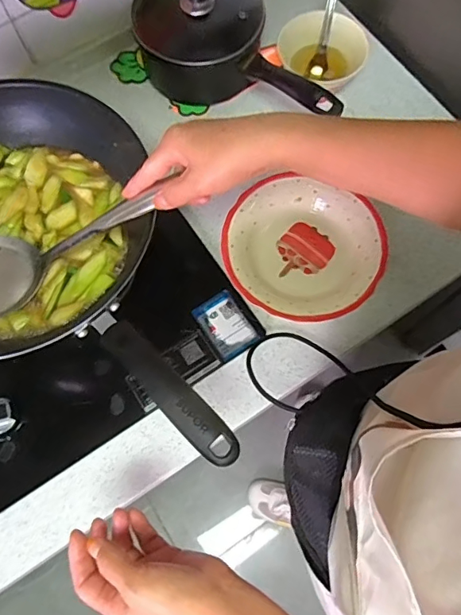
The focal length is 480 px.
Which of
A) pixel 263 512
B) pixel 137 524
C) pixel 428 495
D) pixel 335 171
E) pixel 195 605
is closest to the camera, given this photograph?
pixel 428 495

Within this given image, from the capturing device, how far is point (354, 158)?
36.1 centimetres

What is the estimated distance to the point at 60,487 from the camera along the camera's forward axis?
0.564 metres

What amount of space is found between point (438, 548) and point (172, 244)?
49.5 centimetres

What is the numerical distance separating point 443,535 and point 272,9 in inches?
35.22

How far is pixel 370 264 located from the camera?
61.6 cm

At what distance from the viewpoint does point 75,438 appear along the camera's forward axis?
2.424ft

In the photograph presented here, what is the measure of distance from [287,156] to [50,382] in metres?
0.537

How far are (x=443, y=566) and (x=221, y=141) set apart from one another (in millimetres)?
311

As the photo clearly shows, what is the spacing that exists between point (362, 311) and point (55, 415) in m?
0.479

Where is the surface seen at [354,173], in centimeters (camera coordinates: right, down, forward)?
(9.6, -10.3, 37.0)

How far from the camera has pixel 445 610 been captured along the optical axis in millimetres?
237

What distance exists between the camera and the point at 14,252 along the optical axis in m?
0.547

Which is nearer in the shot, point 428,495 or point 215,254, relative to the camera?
point 428,495

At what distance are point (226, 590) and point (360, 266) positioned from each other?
412 millimetres

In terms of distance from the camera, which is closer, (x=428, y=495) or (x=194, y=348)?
(x=428, y=495)

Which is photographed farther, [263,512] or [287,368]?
[263,512]

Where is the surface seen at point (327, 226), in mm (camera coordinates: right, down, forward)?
(132, -111, 654)

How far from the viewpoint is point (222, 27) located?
0.728 metres

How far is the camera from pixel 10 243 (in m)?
0.547

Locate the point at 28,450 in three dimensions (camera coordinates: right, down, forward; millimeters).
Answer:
(-296, 209, 703)

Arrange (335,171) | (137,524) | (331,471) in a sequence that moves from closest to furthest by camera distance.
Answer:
(335,171), (137,524), (331,471)

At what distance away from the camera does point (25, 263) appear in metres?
0.559
